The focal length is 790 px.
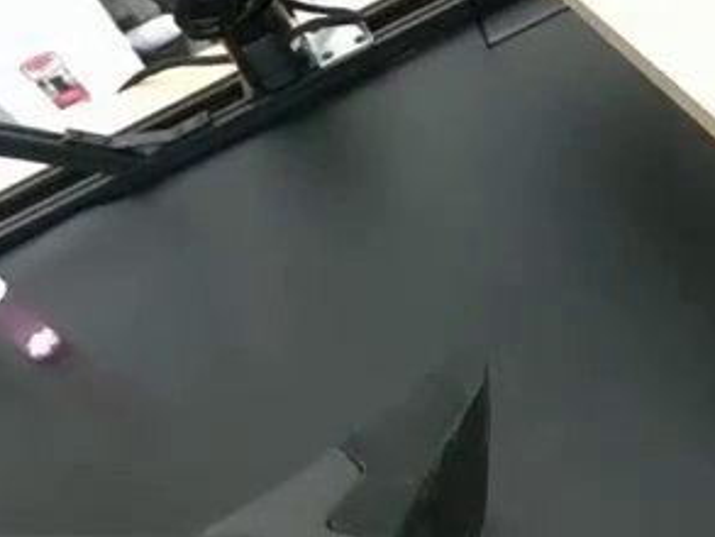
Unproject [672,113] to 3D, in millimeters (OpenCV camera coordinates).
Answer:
(202, -100, 479)

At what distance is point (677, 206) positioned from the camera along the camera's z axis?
0.429m

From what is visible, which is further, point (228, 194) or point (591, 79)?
point (228, 194)

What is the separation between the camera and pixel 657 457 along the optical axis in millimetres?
341

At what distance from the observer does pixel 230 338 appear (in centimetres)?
52.0

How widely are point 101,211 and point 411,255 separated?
303 mm

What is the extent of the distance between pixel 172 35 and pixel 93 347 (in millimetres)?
2334

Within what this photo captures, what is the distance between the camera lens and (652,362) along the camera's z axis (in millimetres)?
373

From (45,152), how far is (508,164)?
1.183 ft

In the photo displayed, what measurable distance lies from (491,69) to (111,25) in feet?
6.636

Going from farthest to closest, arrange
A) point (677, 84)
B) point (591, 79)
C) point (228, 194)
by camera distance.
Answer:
point (228, 194) > point (591, 79) > point (677, 84)

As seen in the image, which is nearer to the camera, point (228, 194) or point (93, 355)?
point (93, 355)

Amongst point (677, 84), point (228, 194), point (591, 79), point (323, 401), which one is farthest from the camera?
point (228, 194)

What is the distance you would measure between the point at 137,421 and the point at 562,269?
0.874ft

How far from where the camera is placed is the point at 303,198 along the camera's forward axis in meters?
0.586

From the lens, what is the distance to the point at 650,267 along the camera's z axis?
40.9 centimetres

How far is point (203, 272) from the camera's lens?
1.897ft

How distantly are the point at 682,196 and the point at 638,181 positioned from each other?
31 millimetres

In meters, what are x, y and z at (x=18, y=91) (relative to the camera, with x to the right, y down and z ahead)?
(-0.896, -0.485, 2.362)

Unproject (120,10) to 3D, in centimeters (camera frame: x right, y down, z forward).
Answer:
(-73.2, -82.4, 269.6)

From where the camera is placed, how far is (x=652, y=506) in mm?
328

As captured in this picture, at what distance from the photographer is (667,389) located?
359mm

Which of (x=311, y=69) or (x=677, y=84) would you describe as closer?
(x=677, y=84)
